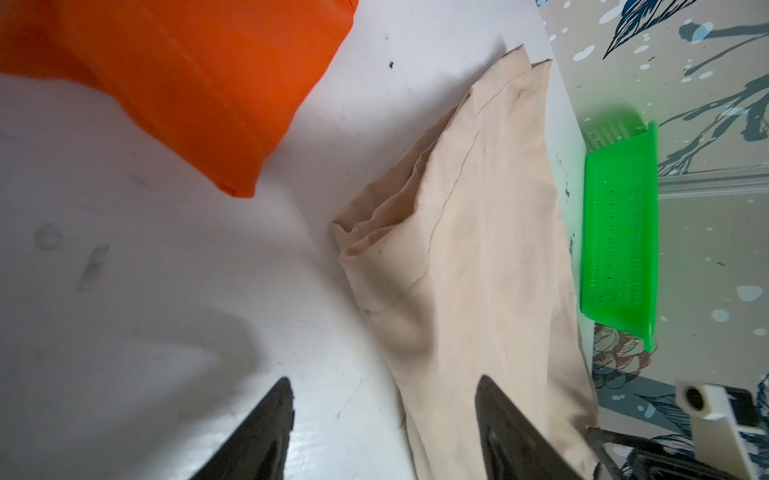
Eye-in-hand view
The beige cloth located at 479,287 is located 104 millimeters from the end effector's fingertips.
